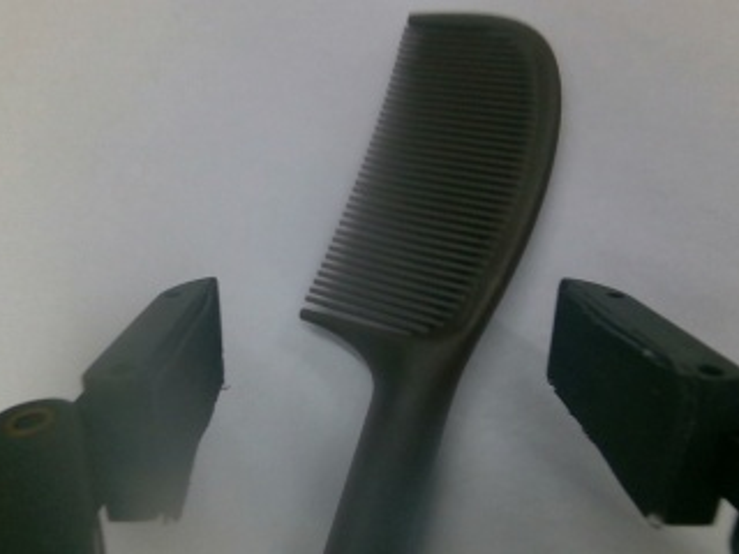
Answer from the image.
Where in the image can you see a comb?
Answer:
(453,231)
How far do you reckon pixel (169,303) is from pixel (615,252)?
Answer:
Roughly 4.3 inches.
